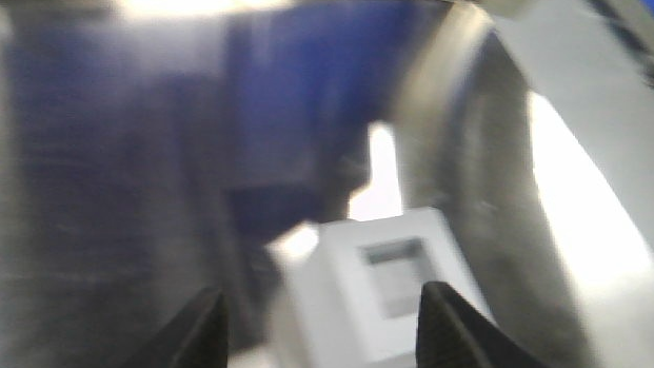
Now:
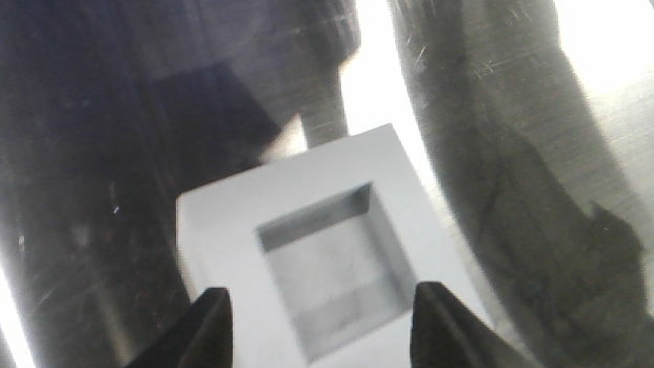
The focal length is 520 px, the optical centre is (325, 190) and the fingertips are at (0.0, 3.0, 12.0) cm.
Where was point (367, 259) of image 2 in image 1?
[415, 282]
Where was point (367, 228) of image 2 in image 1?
[416, 265]
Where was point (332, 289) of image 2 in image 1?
[395, 295]
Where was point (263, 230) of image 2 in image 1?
[367, 251]
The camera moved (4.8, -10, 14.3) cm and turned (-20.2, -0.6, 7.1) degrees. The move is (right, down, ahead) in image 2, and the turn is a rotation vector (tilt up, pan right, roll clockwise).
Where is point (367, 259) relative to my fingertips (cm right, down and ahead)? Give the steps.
Same point in image 1: (415, 282)
Lens distortion: small
Without the rotation = (415, 282) rotated by (20.2, 0.6, -7.1) degrees = (420, 85)
Parallax in y = 85 - 259 = -174 px
Pixels from centre = 85 - 190 = -105 px
Depth = (focal length * move down - pixels from centre * move ahead) / parallax = (520 * (-10) - (-105) * 14.3) / (-174) = (-5200 - (-1501.5)) / (-174) = -3698.5 / (-174) = 21.3 cm
Right of the camera = (x - centre x) * depth / focal length = (367 - 325) * 21.3 / 520 = 1.7 cm
Down from the camera = (y - centre y) * depth / focal length = (259 - 190) * 21.3 / 520 = 2.8 cm
From the fingertips = (right, down, depth) - fingertips = (1.7, 2.8, 21.3) - (0.0, 3.0, 12.0) = (1.7, -0.2, 9.3) cm
If I closed now, would that point be between the fingertips? no
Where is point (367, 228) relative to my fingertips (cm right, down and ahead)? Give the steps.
Same point in image 1: (416, 265)
Lens distortion: small
Without the rotation = (416, 265) rotated by (20.2, 0.6, -7.1) degrees = (420, 67)
Parallax in y = 67 - 228 = -161 px
Pixels from centre = 67 - 190 = -123 px
Depth = (focal length * move down - pixels from centre * move ahead) / parallax = (520 * (-10) - (-123) * 14.3) / (-161) = (-5200 - (-1758.9)) / (-161) = -3441.1 / (-161) = 21.4 cm
Right of the camera = (x - centre x) * depth / focal length = (367 - 325) * 21.4 / 520 = 1.7 cm
Down from the camera = (y - centre y) * depth / focal length = (228 - 190) * 21.4 / 520 = 1.6 cm
From the fingertips = (right, down, depth) - fingertips = (1.7, 1.6, 21.4) - (0.0, 3.0, 12.0) = (1.7, -1.4, 9.4) cm
If I closed now, would that point be between the fingertips? no
